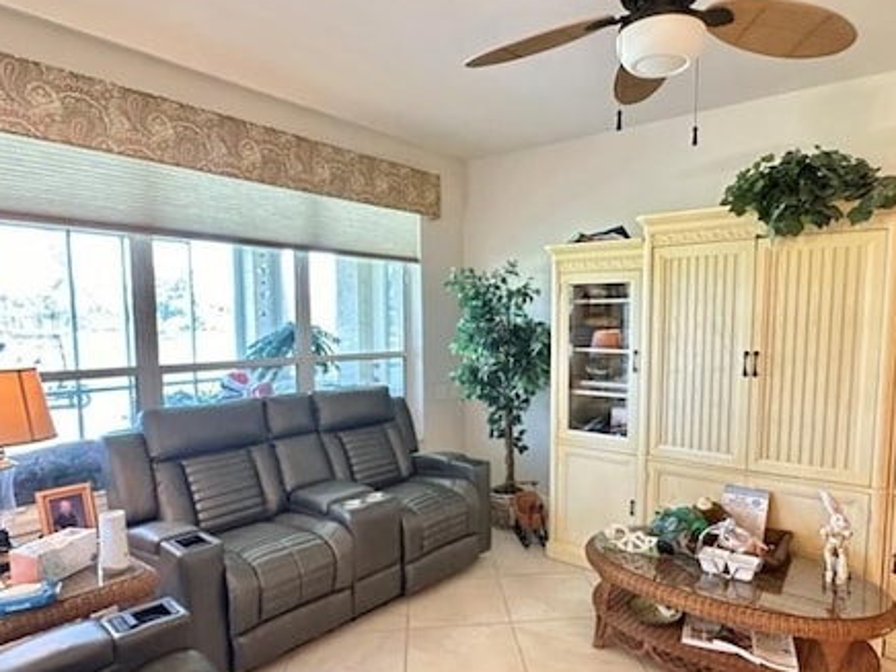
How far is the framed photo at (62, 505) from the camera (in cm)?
220.9
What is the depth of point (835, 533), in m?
2.402
